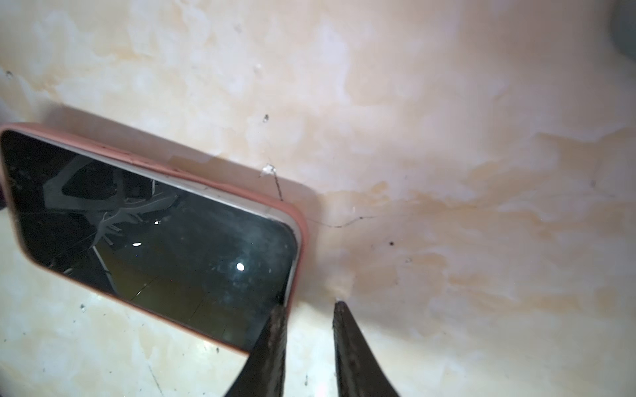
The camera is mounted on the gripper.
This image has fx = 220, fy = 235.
Give me the fingertip distance to the phone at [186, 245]. (in mm) Tell me briefly. -> Distance from the fingertips to the phone: 62 mm.
